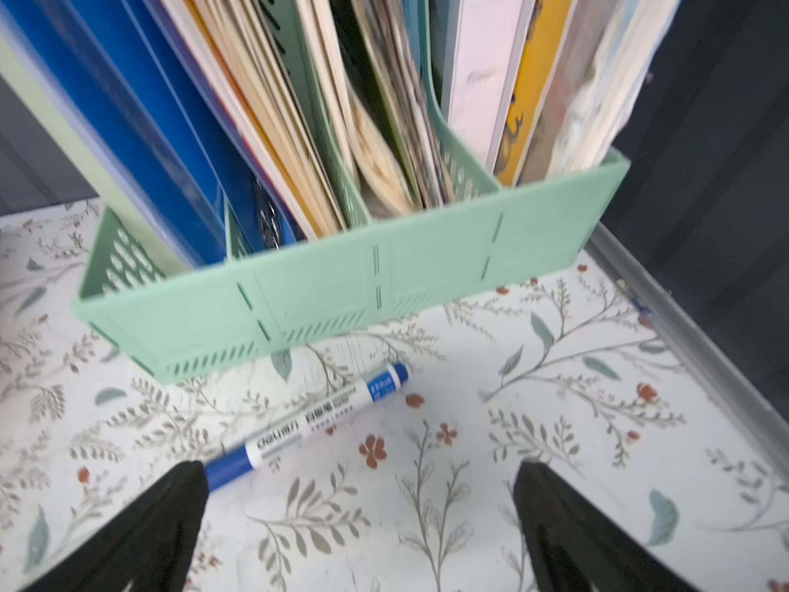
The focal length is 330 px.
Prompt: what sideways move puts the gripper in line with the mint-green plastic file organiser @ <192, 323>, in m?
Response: Left 0.11 meters

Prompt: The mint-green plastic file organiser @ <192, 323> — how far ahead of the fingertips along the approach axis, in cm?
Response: Around 11 centimeters

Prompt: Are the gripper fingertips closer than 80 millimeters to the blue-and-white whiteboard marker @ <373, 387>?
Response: No

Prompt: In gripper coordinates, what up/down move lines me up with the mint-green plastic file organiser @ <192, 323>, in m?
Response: Down 0.02 meters

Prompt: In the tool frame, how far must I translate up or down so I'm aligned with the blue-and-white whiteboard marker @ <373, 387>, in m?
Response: Down 0.06 meters

